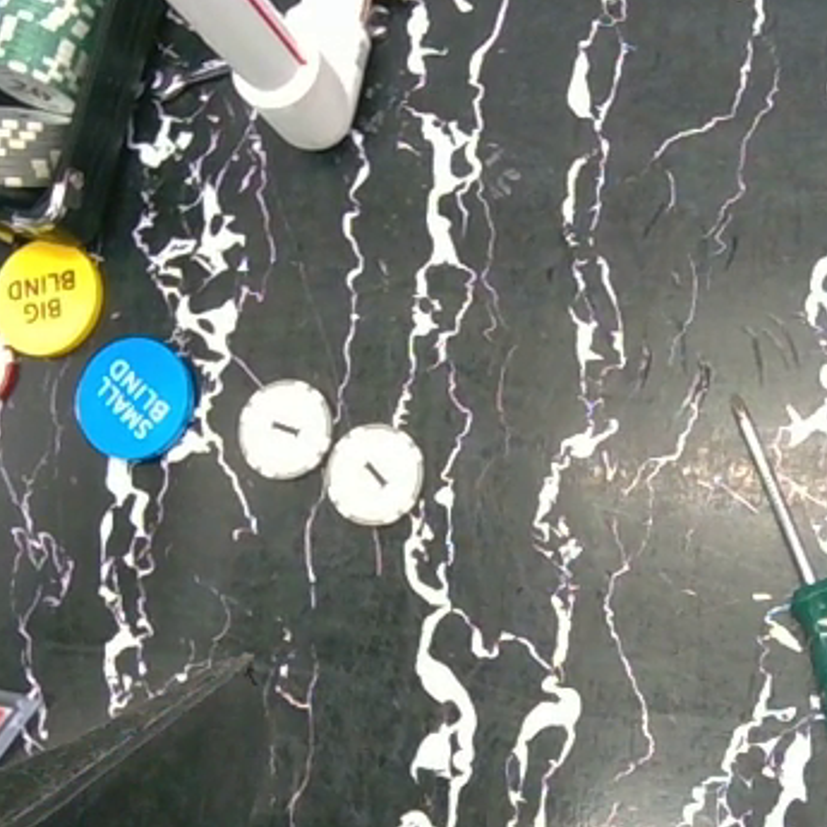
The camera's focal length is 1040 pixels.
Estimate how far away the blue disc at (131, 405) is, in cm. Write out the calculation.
True size: about 5.0 cm
Edges: (108, 453), (162, 344)
Size in pixels = sqrt((162 - 108)^2 + (453 - 344)^2) = 122 px
Distance from the camera = focal length * true size / size in pixels = 1040 * 5.0 / 122 = 42.6 cm
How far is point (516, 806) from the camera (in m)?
0.385
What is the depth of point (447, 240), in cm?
40.8
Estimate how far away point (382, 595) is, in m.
0.402
